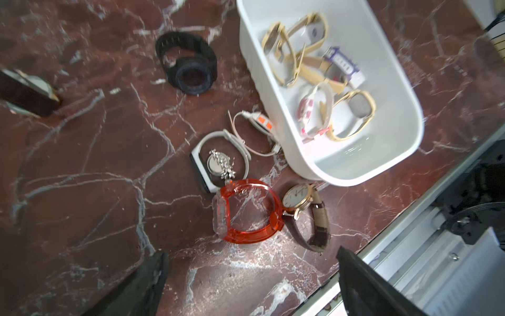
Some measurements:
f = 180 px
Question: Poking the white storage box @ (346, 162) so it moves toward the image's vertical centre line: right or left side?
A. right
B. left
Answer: A

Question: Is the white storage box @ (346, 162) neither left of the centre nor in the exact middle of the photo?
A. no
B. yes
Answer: B

